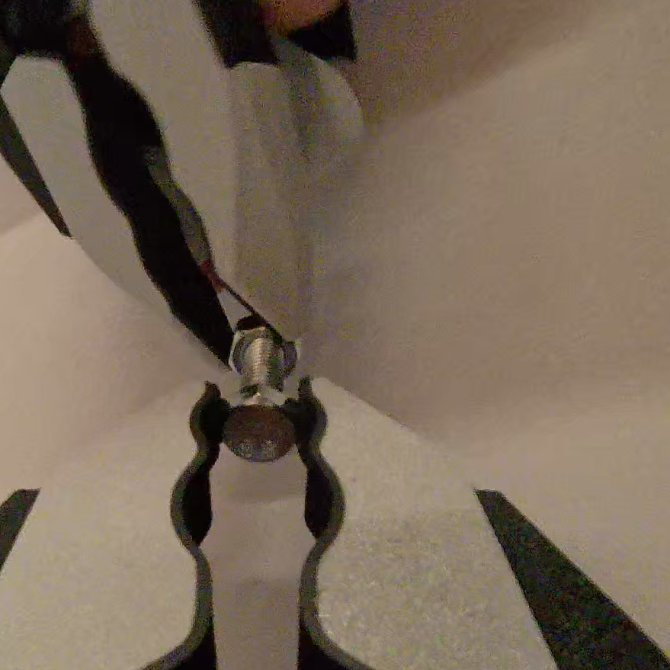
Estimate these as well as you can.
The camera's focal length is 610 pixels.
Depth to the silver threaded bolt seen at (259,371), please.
13.2 centimetres from the camera.
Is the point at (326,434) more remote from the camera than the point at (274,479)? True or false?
false
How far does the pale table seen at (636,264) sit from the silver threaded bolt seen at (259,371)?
~9.2 centimetres
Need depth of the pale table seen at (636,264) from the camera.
15.8 centimetres or so.
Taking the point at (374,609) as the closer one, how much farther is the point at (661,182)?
by 9.2 centimetres
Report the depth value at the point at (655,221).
The depth is 16.1 centimetres.
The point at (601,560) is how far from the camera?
I'd say 13.0 centimetres.
